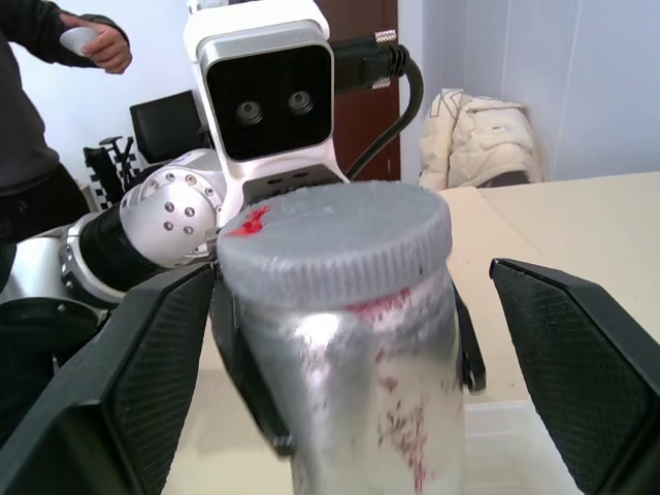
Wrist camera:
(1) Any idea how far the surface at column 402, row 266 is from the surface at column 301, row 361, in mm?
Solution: 26
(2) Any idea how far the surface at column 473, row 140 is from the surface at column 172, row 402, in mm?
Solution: 1199
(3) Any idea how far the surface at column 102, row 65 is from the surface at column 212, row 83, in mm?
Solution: 861
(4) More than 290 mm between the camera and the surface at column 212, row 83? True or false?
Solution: False
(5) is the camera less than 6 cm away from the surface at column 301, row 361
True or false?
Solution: False
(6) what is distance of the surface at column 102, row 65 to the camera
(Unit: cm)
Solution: 80.8
